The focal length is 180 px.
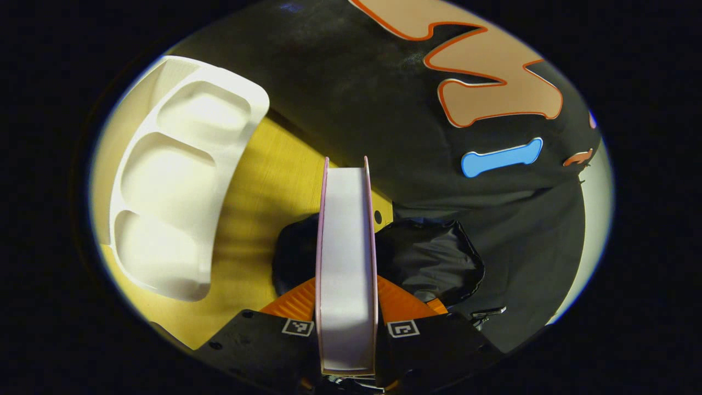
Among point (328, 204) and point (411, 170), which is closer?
point (328, 204)

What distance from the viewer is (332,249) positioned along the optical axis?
107 millimetres

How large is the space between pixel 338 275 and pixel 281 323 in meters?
0.048

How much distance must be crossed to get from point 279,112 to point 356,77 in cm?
17.0

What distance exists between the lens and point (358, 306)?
8.4cm

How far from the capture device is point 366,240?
111mm

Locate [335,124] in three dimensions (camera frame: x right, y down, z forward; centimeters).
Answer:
(-2.7, -16.2, 30.8)

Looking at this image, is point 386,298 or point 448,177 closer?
point 386,298

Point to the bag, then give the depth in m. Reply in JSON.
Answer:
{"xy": [433, 258], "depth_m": 0.266}

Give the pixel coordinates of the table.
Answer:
(274, 181)

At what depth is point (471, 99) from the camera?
0.178 metres

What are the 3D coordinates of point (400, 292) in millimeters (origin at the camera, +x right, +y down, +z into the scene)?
(35, 74, 104)

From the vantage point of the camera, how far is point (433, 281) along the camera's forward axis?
249 millimetres

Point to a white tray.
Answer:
(181,181)

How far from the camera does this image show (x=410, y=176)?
49.4 centimetres

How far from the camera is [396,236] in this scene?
0.332 m

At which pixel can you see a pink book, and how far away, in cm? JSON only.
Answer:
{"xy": [346, 258], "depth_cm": 10.3}

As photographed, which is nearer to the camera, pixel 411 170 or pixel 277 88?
pixel 277 88

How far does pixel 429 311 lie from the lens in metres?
0.074

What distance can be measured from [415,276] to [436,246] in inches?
2.71

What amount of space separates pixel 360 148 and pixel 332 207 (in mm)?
299
